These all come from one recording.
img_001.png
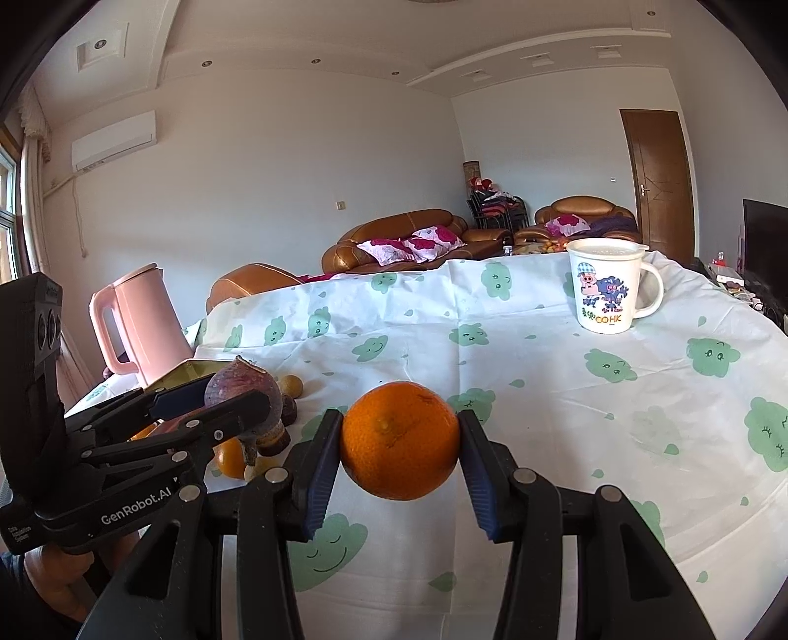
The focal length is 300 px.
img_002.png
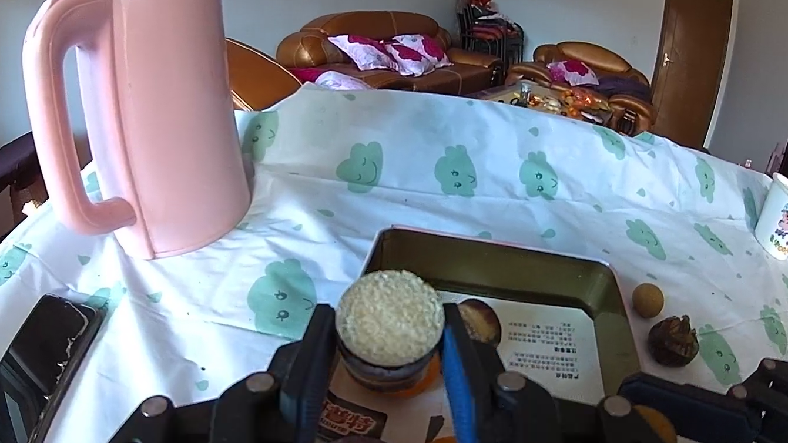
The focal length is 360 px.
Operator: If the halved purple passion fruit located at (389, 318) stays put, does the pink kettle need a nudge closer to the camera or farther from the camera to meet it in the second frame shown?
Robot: Closer.
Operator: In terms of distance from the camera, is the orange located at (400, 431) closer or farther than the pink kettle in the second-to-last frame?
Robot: Closer.
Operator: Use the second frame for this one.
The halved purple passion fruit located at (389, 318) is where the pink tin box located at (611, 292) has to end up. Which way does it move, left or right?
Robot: Left.
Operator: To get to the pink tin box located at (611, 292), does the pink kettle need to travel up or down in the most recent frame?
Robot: Down.
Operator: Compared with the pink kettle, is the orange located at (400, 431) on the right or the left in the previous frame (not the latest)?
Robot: Right.
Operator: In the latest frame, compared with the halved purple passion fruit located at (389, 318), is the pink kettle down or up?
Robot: Up.
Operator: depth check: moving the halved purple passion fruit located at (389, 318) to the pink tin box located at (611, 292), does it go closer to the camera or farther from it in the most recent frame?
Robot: Farther.
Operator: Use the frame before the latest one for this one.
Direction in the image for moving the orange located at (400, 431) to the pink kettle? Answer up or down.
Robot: Up.
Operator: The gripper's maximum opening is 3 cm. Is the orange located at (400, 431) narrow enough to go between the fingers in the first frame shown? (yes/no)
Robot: No.
